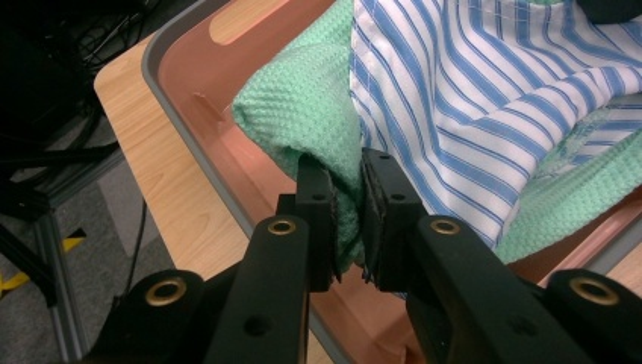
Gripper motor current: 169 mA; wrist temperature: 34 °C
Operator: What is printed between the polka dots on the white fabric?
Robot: It has stripes, not polka dots.
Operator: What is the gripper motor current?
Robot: 169 mA
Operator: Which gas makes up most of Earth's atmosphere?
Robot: Nitrogen
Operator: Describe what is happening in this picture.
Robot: A two-fingered gripper is closed on a bunched-up piece of textured fabric. The fabric lies in a tray along with a patterned cloth, and the tray rests on a wooden surface. Part of the carpeted floor and some dark equipment can be seen off to the left.
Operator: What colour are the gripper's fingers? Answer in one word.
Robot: Black
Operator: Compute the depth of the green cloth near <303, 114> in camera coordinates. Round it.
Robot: 4 in
